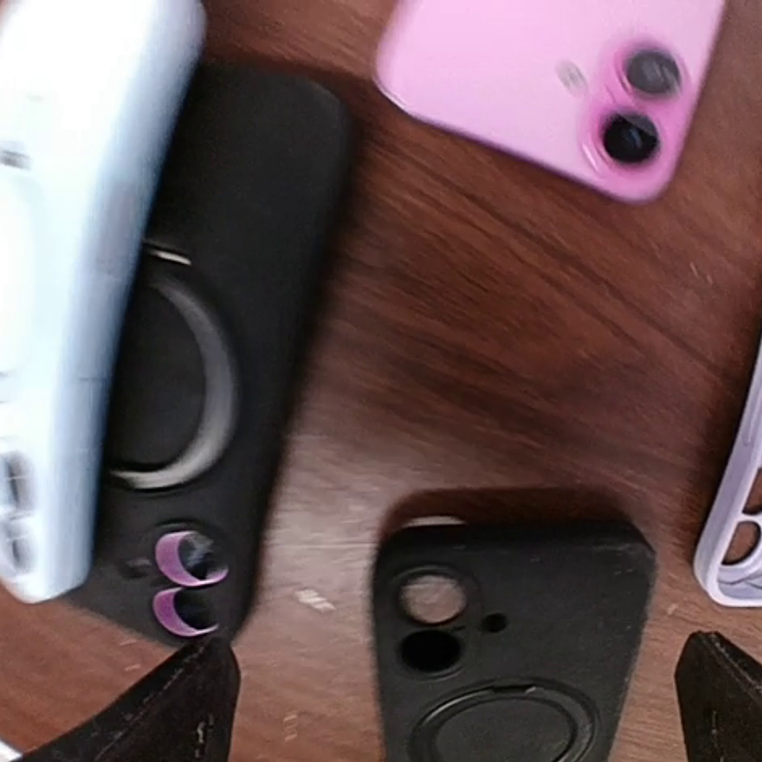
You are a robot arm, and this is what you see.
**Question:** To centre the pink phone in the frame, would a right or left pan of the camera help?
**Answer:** Right.

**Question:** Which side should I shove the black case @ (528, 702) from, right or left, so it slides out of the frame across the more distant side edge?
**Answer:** Right.

